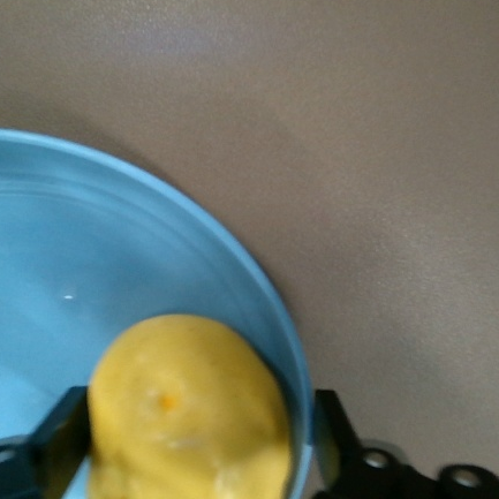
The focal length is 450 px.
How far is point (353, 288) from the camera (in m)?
0.17
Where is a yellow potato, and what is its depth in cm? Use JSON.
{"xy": [191, 431], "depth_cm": 11.8}
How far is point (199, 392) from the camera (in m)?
0.12
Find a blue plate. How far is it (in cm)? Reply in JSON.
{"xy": [17, 247], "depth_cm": 15.2}
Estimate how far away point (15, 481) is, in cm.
10.1
